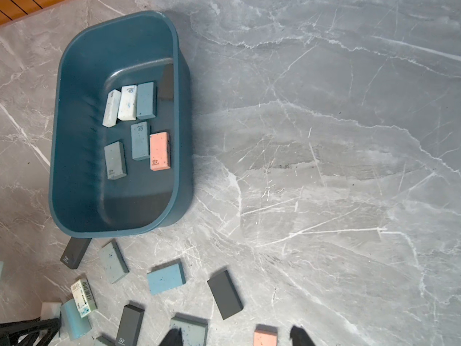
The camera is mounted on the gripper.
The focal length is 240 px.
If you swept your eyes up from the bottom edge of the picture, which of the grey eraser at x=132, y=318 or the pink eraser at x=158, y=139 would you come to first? the grey eraser
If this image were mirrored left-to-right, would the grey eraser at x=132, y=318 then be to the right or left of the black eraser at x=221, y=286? right
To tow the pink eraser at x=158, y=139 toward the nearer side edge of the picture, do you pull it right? no
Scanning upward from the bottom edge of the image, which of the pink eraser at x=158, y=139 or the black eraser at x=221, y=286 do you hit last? the pink eraser
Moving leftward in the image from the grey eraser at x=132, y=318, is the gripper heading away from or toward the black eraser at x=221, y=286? away from
